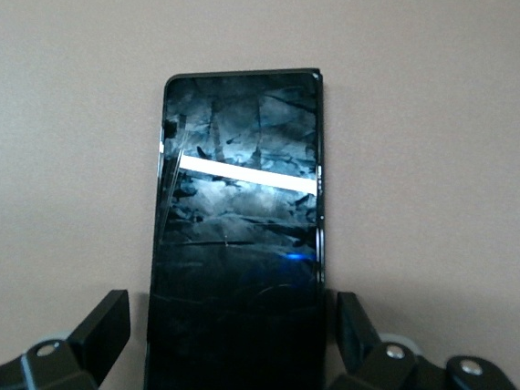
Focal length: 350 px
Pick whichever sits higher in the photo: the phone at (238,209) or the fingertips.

the phone at (238,209)

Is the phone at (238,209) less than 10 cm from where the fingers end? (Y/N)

Y

